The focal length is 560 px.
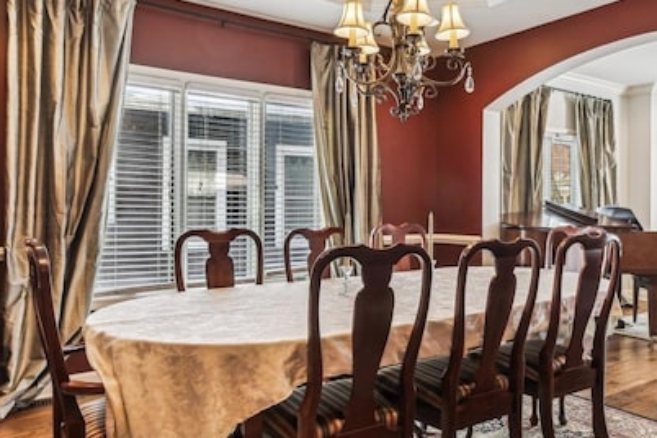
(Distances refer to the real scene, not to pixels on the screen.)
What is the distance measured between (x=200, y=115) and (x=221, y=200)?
2.10ft

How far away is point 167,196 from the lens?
4023mm

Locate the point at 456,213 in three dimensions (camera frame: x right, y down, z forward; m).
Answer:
(1.22, -0.06, 5.17)

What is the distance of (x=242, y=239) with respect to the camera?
172 inches

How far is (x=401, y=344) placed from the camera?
202cm

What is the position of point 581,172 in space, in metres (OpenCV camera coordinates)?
(3.12, -0.58, 6.60)

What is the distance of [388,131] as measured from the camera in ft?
16.6

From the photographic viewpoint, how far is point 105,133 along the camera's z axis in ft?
12.0

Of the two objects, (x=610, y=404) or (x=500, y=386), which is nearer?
(x=500, y=386)

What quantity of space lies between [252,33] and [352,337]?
3153 mm

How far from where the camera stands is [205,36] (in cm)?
415

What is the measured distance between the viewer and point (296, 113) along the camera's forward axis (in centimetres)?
457

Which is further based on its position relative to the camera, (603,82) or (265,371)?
(603,82)

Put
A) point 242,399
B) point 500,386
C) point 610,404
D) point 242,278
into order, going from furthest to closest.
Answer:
point 242,278, point 610,404, point 500,386, point 242,399

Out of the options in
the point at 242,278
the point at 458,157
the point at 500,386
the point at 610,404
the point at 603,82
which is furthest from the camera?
the point at 603,82

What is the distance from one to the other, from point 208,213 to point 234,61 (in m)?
1.17

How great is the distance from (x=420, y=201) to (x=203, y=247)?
217 cm

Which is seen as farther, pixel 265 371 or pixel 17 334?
pixel 17 334

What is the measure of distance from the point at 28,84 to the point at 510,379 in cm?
311

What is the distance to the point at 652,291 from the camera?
4603 mm

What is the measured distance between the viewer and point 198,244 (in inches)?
165

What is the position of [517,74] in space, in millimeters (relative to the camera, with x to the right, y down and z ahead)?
(1593, -1220, 4510)

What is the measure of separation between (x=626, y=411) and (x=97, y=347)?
2865mm
